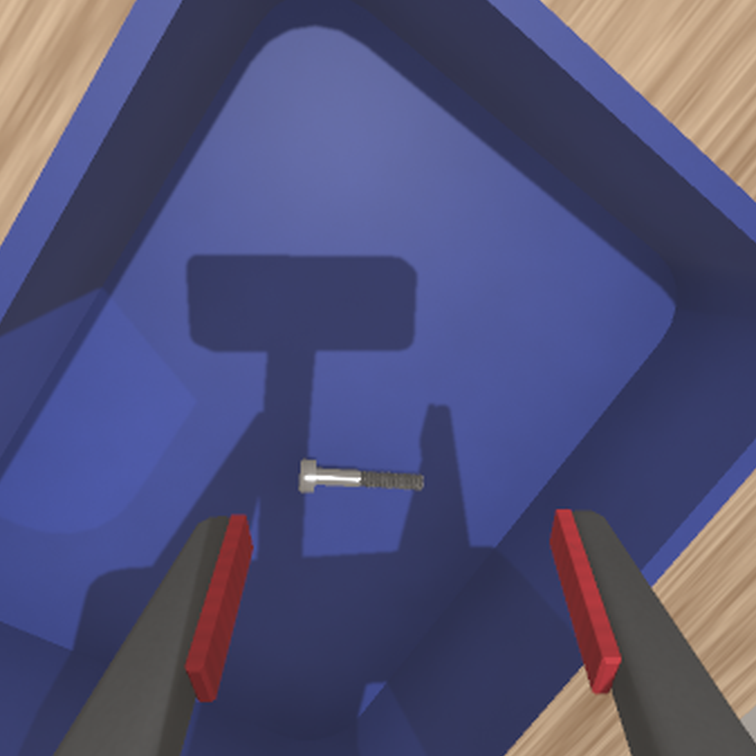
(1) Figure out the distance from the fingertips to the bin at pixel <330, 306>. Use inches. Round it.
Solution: 4 inches.
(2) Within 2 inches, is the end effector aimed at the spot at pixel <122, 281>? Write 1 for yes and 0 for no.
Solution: 0
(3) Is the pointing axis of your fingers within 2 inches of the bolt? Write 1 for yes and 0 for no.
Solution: 0
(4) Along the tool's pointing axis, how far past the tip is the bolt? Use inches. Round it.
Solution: 3 inches.
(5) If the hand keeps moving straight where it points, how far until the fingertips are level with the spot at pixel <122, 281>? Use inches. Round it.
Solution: 4 inches.
